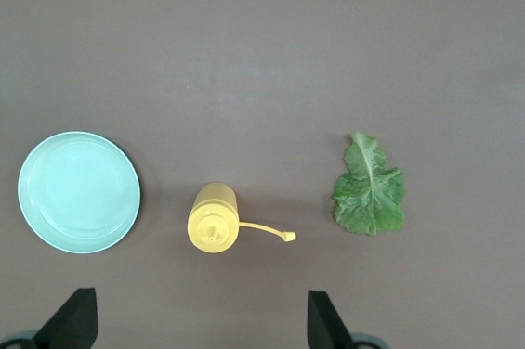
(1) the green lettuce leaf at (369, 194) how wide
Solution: 10.8 cm
